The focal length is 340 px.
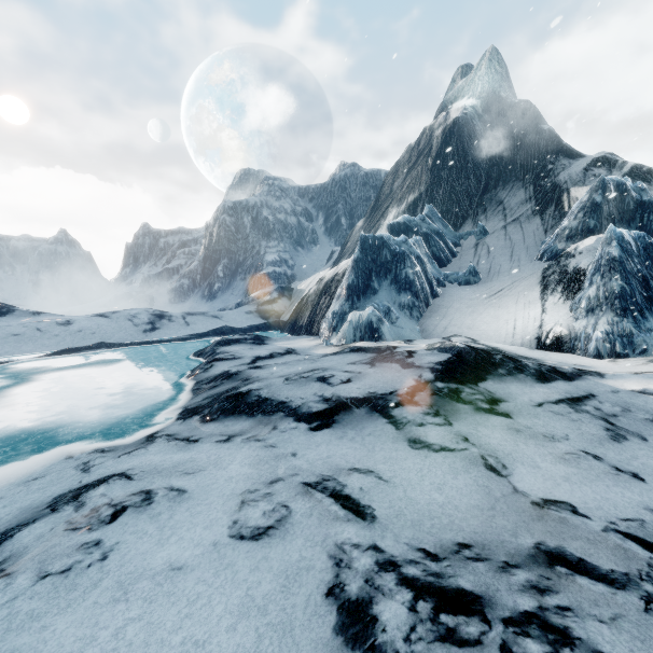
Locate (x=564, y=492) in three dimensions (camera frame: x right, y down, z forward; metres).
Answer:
(3.45, 2.42, 4.95)

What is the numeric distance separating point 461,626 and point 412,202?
39262 mm

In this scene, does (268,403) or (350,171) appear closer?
(268,403)

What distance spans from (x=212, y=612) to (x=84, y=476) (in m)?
4.71

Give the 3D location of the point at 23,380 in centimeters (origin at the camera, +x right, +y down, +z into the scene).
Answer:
(-1510, 272, 1713)

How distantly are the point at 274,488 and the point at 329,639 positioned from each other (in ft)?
8.70

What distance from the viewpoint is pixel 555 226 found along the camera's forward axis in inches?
1099

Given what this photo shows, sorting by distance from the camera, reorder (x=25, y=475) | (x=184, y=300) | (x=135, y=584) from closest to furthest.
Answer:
(x=135, y=584) → (x=25, y=475) → (x=184, y=300)

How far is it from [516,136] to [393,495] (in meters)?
45.4

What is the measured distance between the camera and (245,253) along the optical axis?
64.1 meters

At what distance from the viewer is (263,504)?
494cm

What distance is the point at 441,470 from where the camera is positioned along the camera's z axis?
230 inches

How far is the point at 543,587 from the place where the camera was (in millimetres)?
3186

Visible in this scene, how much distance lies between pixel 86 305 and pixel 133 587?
263 ft

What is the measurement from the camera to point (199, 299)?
202 feet

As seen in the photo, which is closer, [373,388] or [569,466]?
[569,466]

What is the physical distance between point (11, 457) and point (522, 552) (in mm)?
11141

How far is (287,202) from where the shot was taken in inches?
2912

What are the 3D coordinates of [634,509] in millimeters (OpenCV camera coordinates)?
(4127, 2451, 4578)

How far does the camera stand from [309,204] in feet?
260

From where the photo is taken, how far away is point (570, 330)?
15997mm

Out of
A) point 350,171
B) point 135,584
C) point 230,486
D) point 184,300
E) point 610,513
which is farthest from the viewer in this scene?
point 350,171

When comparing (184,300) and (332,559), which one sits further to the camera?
(184,300)
